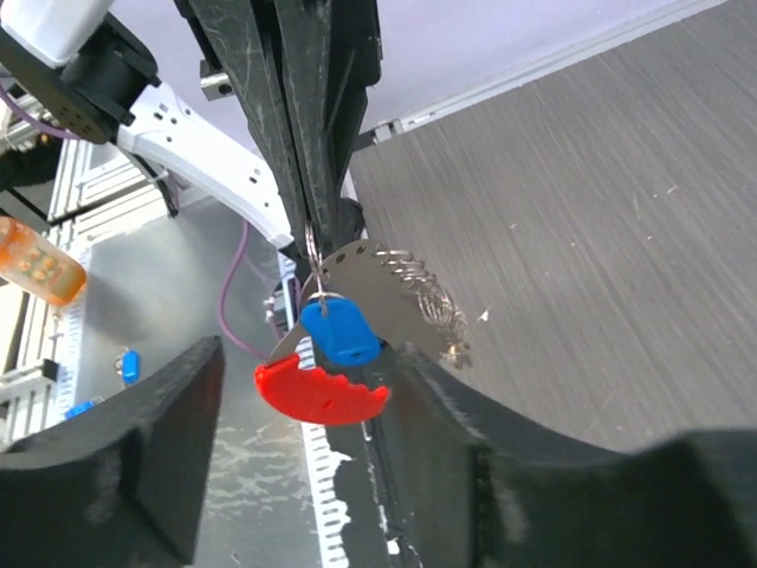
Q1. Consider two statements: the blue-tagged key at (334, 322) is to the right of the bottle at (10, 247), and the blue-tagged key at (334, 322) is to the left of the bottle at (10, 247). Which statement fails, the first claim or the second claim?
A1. The second claim

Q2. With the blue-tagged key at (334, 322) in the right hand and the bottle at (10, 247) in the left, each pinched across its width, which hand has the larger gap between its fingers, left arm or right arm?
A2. Left arm

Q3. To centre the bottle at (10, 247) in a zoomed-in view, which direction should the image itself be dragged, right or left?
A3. Right

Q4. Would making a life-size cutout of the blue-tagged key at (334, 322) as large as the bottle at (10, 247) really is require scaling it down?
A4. No

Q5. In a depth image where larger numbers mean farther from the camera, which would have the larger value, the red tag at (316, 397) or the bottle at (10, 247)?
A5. The bottle

